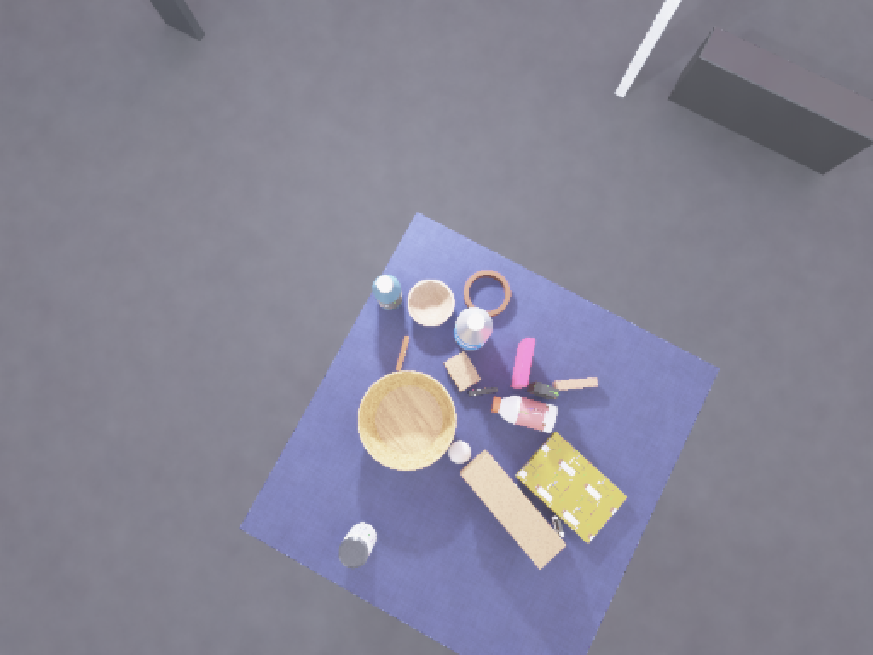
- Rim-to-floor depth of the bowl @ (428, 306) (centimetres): 4.6
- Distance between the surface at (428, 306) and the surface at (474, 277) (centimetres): 11.2
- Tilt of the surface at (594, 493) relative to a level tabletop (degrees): 0
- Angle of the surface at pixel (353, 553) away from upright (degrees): 90
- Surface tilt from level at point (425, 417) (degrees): 0
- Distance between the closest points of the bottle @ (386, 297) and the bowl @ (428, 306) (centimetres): 1.3
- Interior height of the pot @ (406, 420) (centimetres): 7.7
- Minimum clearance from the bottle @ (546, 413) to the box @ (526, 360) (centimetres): 1.7
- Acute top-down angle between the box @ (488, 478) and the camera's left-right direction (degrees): 50
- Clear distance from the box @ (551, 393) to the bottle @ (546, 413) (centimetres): 1.1
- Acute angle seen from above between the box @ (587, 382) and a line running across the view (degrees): 6
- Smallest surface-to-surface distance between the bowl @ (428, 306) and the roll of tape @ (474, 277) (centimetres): 2.8
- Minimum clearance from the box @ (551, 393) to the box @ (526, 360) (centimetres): 1.7
